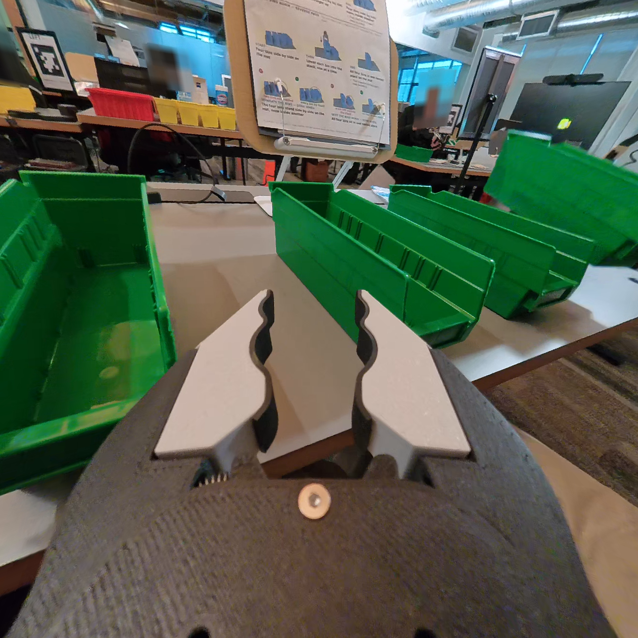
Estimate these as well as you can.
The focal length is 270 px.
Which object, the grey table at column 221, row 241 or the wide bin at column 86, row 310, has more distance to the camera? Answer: the grey table
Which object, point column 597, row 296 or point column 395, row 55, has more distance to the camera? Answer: point column 395, row 55
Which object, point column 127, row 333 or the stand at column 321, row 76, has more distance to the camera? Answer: the stand at column 321, row 76
